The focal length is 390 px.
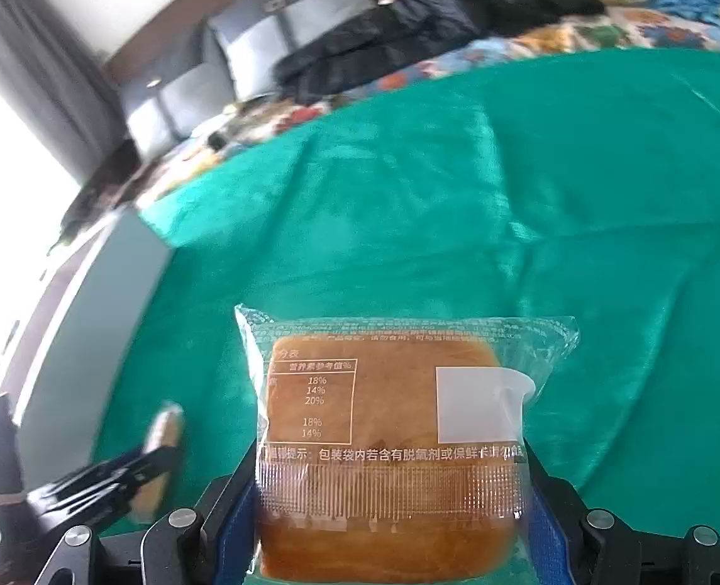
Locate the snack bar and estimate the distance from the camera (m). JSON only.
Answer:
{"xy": [164, 433], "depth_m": 0.253}

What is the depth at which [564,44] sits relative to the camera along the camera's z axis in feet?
1.88

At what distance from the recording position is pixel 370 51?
31.61 inches

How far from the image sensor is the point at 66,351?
0.33m

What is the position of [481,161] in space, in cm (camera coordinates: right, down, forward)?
(10.1, -11.4, 30.8)

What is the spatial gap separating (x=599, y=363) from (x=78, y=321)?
47.0cm

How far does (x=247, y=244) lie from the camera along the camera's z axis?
1.307 ft

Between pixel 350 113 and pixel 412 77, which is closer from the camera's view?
pixel 350 113

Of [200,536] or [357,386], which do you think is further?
[357,386]

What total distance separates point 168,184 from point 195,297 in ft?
2.65

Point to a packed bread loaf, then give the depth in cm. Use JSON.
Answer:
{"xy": [387, 401], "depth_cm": 10.1}

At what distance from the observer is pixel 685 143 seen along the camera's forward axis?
0.22 metres

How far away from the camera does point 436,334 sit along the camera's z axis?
117 millimetres

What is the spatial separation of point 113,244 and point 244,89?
1.00m

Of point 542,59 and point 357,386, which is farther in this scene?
point 542,59

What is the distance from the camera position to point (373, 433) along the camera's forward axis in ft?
0.31

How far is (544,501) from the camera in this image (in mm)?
73

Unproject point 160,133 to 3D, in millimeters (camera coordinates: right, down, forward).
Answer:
(-795, -650, 1311)

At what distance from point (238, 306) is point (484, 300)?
0.21m
